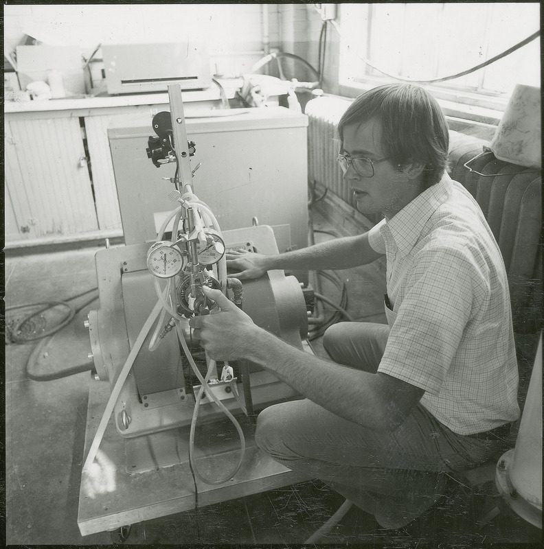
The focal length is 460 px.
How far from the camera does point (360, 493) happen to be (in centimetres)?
116

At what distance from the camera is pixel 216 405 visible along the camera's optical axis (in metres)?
1.27

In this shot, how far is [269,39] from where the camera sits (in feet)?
3.97

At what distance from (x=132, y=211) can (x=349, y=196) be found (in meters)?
0.80

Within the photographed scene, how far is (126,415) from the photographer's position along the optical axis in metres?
1.20

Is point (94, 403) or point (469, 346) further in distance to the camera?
point (94, 403)

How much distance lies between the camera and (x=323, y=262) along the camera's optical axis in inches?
57.8

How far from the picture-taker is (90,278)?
252 centimetres

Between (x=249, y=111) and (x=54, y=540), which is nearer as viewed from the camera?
(x=54, y=540)

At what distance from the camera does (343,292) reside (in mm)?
2031

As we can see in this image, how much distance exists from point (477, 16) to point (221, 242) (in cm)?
81

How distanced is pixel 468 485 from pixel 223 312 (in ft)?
2.45

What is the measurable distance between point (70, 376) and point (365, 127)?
157 centimetres

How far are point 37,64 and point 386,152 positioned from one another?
1974 millimetres

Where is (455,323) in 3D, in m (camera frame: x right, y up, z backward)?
(0.34, -0.09, -0.84)

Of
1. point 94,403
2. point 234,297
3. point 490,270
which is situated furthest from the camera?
point 94,403

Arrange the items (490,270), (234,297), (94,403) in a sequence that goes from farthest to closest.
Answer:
(94,403) → (234,297) → (490,270)

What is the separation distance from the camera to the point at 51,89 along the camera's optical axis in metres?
2.45

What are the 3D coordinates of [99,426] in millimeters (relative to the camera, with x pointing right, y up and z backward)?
(-473, -418, -1254)

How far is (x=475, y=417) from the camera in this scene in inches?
39.3

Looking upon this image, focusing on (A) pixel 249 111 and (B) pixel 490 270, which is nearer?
(B) pixel 490 270

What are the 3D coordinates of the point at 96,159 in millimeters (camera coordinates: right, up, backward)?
(-1051, 689, -2734)

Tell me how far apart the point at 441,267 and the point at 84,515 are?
101cm
